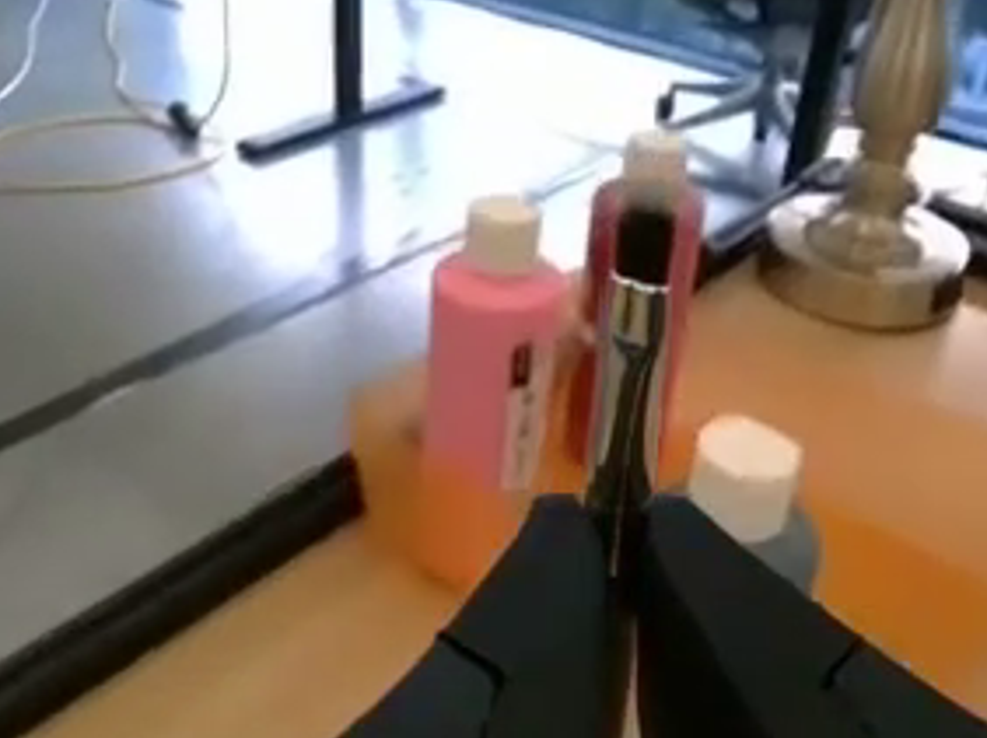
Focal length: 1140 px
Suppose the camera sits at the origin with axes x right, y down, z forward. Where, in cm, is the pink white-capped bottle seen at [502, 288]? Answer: (0.1, -2.2, 40.7)
